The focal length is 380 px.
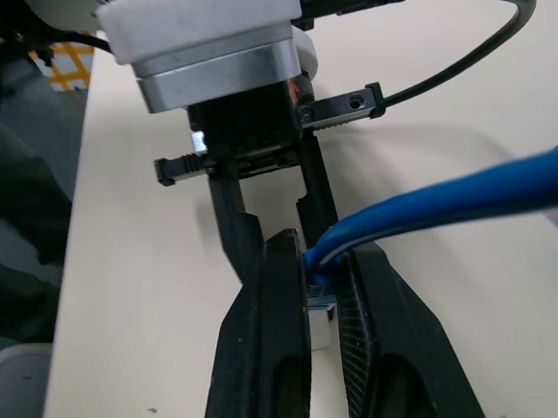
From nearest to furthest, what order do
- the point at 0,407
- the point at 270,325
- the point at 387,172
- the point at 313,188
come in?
1. the point at 270,325
2. the point at 313,188
3. the point at 387,172
4. the point at 0,407

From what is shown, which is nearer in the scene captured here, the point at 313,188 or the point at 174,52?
the point at 174,52

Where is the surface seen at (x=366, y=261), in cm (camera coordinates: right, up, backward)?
(1.7, -1.0, -7.5)

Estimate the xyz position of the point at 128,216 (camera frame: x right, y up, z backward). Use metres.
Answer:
(-0.086, -0.004, -0.215)

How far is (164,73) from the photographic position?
3.50 inches

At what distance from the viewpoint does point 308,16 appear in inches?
3.90

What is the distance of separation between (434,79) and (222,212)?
5.48 inches

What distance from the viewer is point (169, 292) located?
179 mm

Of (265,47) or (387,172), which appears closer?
(265,47)

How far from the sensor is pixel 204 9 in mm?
81

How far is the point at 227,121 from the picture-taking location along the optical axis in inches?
5.11

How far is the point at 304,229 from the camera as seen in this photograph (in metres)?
0.147

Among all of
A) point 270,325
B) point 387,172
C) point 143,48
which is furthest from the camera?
point 387,172

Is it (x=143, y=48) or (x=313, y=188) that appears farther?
(x=313, y=188)

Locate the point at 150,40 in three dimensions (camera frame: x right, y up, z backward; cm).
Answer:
(-2.9, 3.8, -8.3)

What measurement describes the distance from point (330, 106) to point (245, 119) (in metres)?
0.033

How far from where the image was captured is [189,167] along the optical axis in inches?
6.25

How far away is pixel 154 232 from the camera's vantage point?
204 millimetres

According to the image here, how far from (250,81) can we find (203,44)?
1.4cm

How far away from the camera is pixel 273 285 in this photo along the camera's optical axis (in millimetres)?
69

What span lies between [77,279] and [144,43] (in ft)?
0.503

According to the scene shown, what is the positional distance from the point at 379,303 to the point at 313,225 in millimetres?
79

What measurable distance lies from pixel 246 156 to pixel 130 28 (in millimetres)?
64
